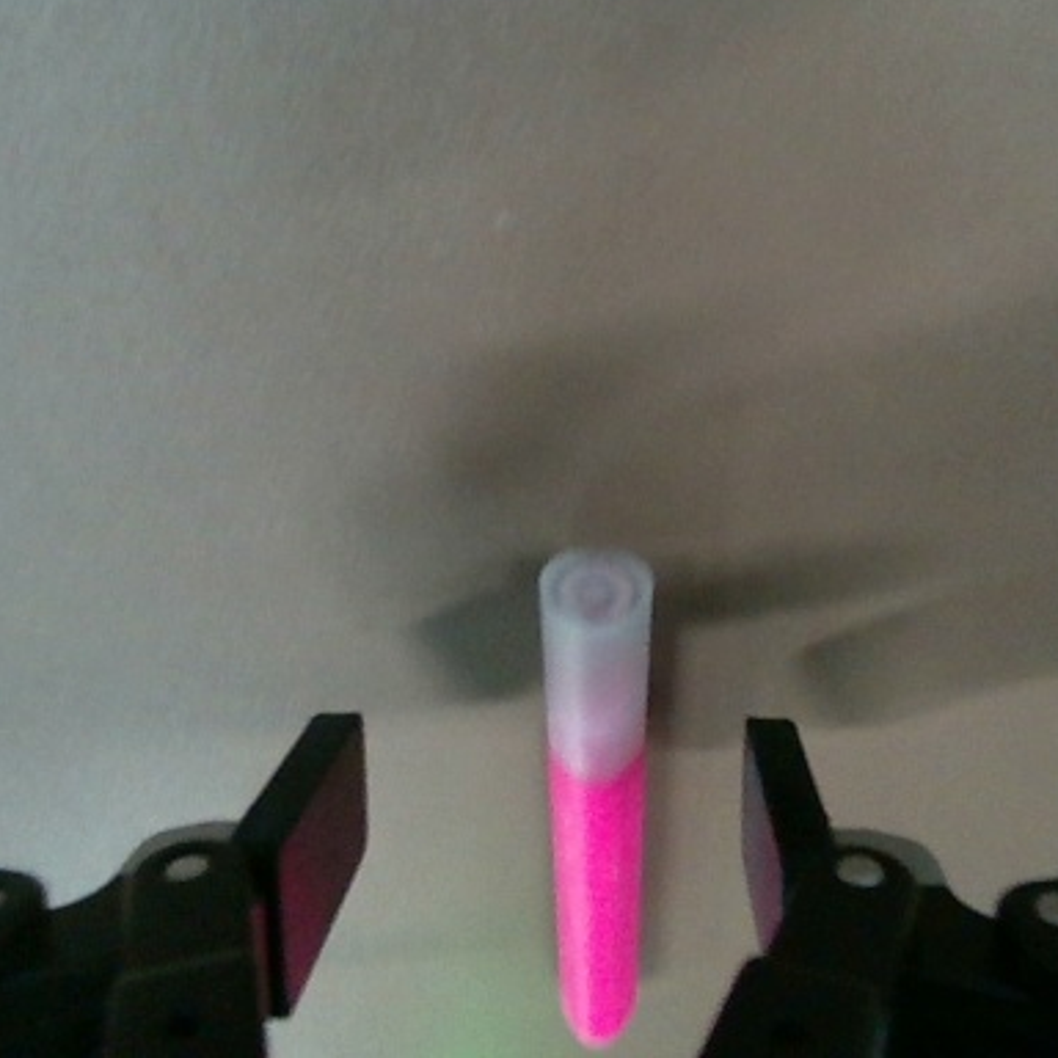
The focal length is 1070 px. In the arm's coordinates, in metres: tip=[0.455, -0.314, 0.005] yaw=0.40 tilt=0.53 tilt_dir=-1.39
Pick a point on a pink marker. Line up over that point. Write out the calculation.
Pink marker: at (599, 838)
Where the gripper would land: (553, 792)
Error right in the picture ≈ 0.007 m
Error up in the picture ≈ -0.012 m
Picture right, in the arm's axes = (cos(yaw), sin(yaw)) = (cos(0.40), sin(0.40)) = (0.921, 0.389)
Picture up, in the arm's axes = (-sin(yaw), cos(yaw)) = (-0.389, 0.921)
Move = error right * picture right + error up * picture up = 0.007 * (0.921, 0.389) + (-0.012) * (-0.389, 0.921) = (0.011, -0.008) m
Goal = tip + move = (0.455, -0.314) + (0.011, -0.008) = (0.466, -0.322) m
Length of the move = sqrt(0.011^2 + (-0.008)^2) = 0.014 m
Lined up before the move (within 0.02 m)? 0.014 < 0.02, so yes
